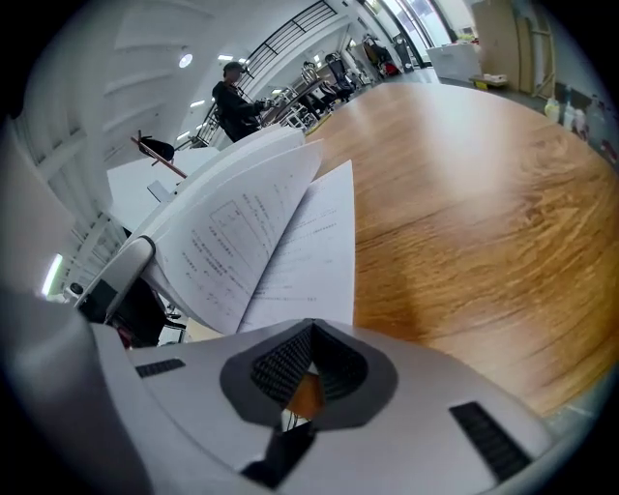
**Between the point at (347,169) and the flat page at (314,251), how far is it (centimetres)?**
13.9 cm

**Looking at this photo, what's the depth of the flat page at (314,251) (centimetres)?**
15.1 cm

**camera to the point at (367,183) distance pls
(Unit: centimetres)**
15.7 cm

